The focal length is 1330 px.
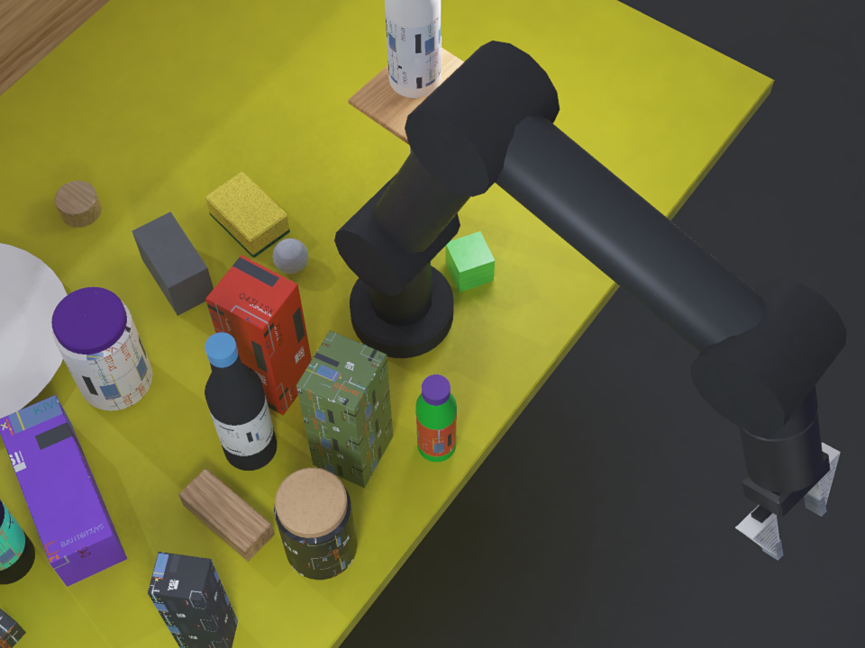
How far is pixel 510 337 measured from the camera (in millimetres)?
1563

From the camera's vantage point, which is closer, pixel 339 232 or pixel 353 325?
pixel 339 232

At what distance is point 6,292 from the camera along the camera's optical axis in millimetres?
1596

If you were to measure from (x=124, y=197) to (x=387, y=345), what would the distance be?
16.15 inches

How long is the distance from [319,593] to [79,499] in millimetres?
270

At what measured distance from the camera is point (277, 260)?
62.32 inches

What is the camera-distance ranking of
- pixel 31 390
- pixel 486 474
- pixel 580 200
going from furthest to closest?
pixel 486 474 → pixel 31 390 → pixel 580 200

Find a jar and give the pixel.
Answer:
(315, 523)

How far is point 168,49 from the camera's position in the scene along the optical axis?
1.795m

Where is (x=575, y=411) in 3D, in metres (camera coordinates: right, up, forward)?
(0.247, -0.152, 2.299)

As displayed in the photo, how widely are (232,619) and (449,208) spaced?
1.569 feet

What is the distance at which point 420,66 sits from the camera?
4.606 feet

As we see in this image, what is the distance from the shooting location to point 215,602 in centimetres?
127.6

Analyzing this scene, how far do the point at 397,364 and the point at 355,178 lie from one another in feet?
0.899

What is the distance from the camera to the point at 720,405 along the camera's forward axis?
3.804ft

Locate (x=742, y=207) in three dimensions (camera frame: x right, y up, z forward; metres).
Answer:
(0.585, 0.221, 2.513)

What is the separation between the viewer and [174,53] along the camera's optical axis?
179.1 cm

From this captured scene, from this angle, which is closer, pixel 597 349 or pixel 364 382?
pixel 364 382
